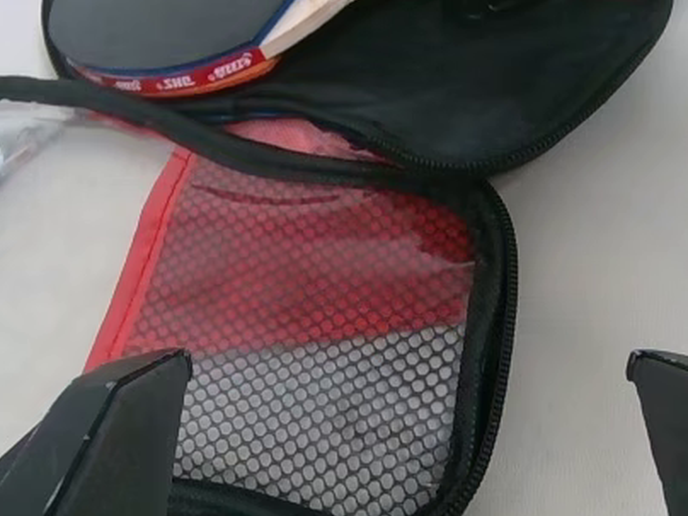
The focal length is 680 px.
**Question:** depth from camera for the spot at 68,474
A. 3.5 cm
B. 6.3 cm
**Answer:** B. 6.3 cm

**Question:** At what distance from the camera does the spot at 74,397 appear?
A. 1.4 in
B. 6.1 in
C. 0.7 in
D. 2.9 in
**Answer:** D. 2.9 in

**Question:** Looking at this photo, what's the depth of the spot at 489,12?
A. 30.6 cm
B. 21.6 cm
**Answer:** B. 21.6 cm

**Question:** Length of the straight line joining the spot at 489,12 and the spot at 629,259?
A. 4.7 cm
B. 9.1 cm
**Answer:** B. 9.1 cm

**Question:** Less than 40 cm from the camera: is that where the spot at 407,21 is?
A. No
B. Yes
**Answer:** B. Yes

